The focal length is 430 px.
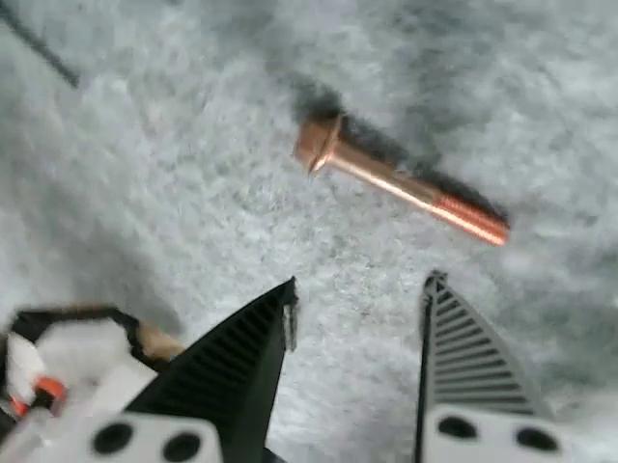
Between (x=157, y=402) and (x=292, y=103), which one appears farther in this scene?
(x=292, y=103)

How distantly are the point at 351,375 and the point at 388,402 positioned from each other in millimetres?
26

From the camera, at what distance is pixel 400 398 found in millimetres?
214

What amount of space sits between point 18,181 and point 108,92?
0.083 meters

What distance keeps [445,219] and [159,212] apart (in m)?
0.111

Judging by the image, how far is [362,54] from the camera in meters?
0.117

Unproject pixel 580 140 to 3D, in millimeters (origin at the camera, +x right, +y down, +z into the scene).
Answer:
(73, -25, 118)

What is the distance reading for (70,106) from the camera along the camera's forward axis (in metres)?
0.157

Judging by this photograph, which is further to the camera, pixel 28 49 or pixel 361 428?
pixel 361 428

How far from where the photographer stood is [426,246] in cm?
15.2

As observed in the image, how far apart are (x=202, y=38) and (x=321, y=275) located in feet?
0.308

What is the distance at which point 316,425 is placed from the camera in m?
0.256

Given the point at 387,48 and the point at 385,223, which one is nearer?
the point at 387,48

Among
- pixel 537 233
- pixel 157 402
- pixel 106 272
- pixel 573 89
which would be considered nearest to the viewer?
pixel 157 402

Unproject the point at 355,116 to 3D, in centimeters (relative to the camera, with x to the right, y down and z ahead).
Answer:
(1.4, -3.5, 12.9)

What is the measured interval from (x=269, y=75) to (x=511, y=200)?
8.1cm

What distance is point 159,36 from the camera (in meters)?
0.128

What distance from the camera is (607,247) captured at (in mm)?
135

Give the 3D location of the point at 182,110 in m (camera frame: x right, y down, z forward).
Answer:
(-0.041, -0.040, 0.142)

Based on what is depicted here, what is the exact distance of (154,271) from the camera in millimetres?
205

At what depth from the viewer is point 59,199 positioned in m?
0.193

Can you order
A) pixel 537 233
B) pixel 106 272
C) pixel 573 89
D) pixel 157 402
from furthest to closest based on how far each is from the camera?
pixel 106 272 → pixel 537 233 → pixel 573 89 → pixel 157 402

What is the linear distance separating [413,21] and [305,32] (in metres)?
0.028
